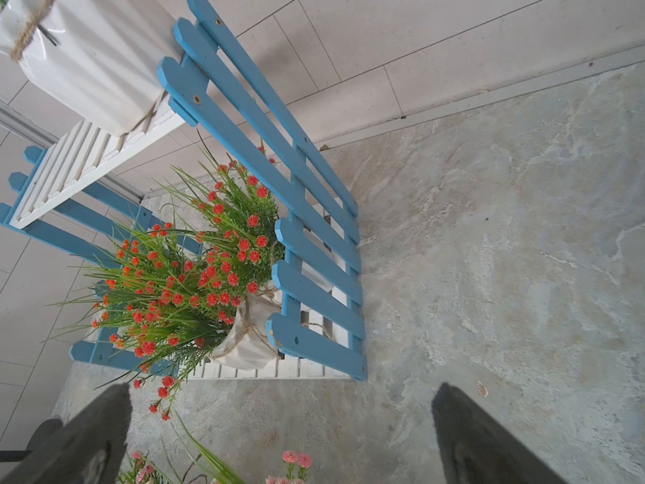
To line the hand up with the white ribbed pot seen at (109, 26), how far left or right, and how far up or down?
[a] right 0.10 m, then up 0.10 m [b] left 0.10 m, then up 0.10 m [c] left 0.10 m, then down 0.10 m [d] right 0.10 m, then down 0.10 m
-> [b] left 0.10 m, then up 0.10 m
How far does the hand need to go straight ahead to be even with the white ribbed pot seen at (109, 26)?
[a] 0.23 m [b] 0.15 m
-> [b] 0.15 m
